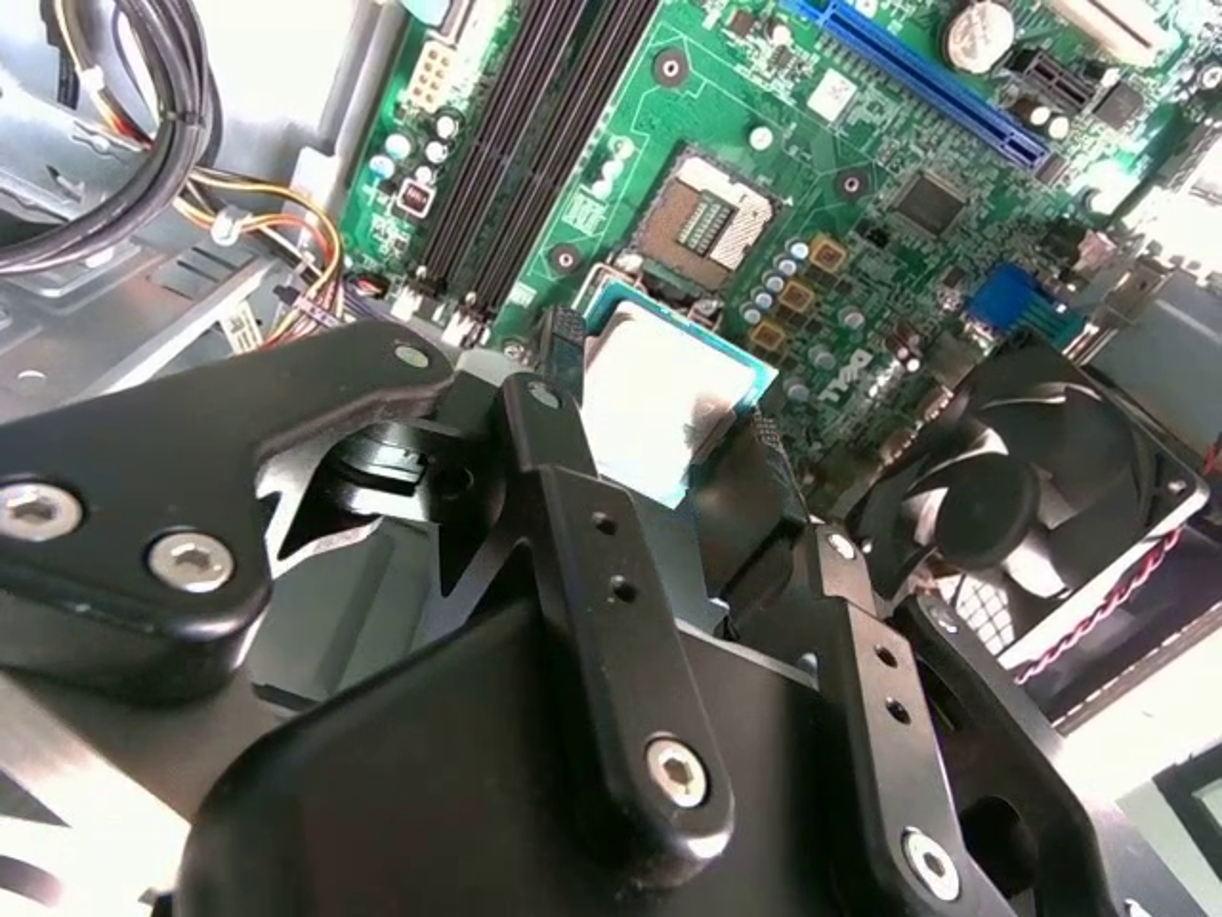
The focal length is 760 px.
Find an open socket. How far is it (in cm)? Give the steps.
Location: (711, 216)
Edge pixels: (678, 273), (733, 175)
Size in the image = √((733 - 678)² + (273 - 175)²) = 112 px
Actual size ≈ 3.9 cm
Distance from the camera = focal length × actual size / size in the image = 760 × 3.9 / 112 = 26.5 cm
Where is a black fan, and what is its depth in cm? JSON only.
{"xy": [1033, 476], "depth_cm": 21.0}
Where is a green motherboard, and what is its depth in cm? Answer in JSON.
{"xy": [871, 287], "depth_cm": 28.5}
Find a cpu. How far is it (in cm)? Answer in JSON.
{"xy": [661, 405], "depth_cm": 14.8}
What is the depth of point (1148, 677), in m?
0.176
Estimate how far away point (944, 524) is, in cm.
23.2
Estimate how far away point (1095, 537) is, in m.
0.185
